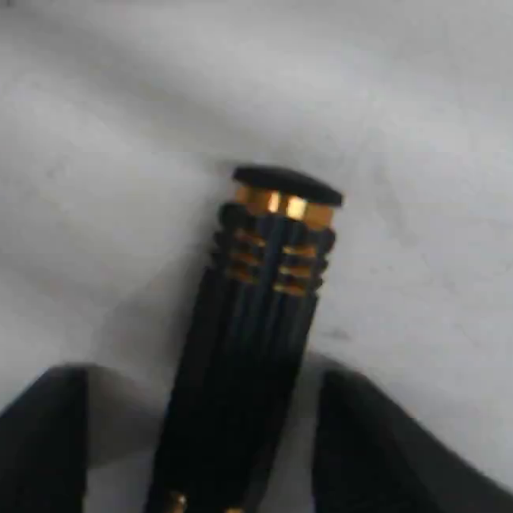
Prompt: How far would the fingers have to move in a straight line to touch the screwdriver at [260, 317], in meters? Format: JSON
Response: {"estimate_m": 0.026}

